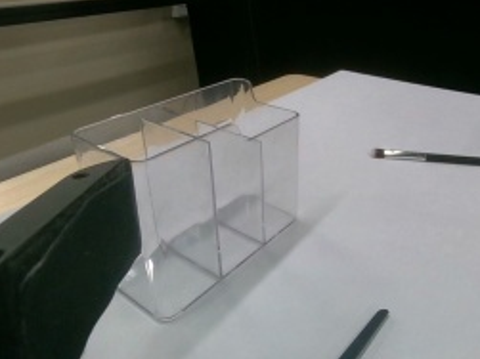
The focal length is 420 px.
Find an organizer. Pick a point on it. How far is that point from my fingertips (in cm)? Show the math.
Where the fingertips would meet: at (334, 172), depth: about 11.4 cm
Organizer: at (207, 144), depth: about 21.4 cm
Ahead = object depth - fingertip depth = 21.4 - 11.4 = 10.0 cm
Right of the fingertips: about -5.7 cm
Down from the fingertips: about -0.8 cm
Total distance = sqrt(ahead^2 + right^2 + down^2) = sqrt(10.0^2 + (-5.7)^2 + (-0.8)^2) = 11.5 cm
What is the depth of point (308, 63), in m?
1.413
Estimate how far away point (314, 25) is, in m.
1.337
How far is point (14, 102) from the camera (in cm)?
131.4
